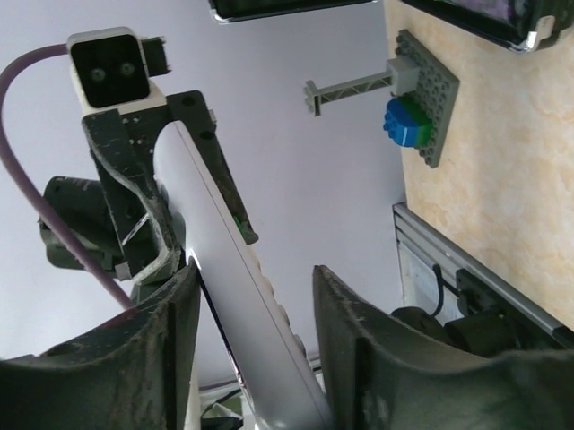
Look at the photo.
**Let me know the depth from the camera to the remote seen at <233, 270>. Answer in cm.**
Somewhere near 12.3 cm.

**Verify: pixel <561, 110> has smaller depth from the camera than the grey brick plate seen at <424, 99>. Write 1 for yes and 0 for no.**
1

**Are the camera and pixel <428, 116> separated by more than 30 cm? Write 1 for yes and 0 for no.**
1

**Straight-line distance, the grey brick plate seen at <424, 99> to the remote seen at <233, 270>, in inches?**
The distance is about 16.8 in.

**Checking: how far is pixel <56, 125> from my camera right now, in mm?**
Roughly 565 mm.

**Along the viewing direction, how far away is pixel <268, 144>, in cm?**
I'd say 63.1 cm.

